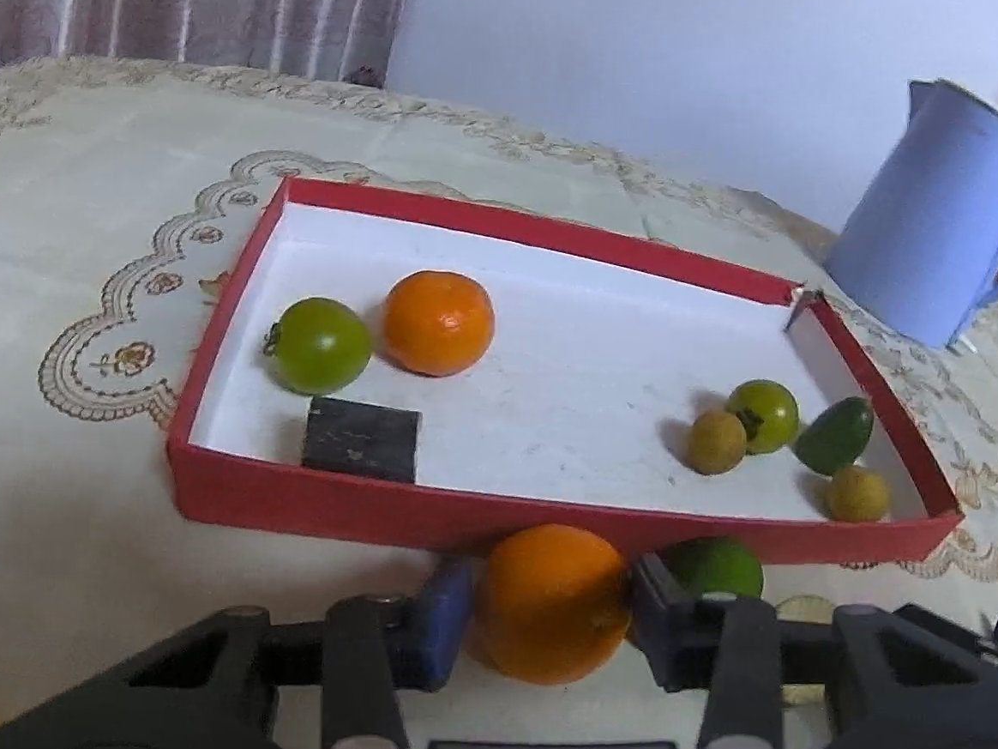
Operator: The orange at (x=440, y=317) less wide than 1in?
[A] Yes [B] No
Robot: B
Operator: When you look at this picture and think about how far things are from the camera, which would you say is nearer, the dark block or the orange at (x=440, y=317)?
[A] the orange [B] the dark block
Robot: B
